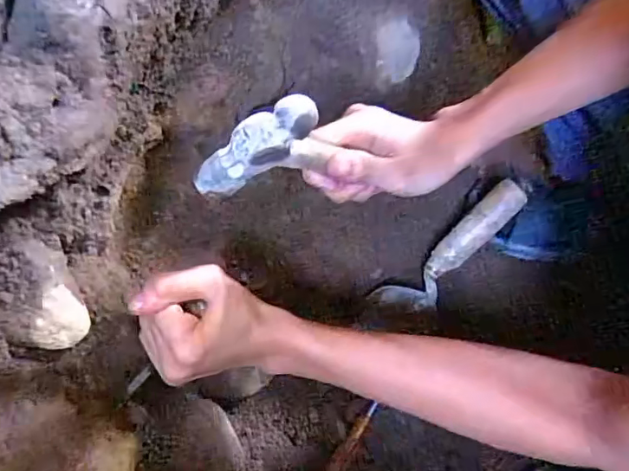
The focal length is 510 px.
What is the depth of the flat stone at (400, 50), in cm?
59.7
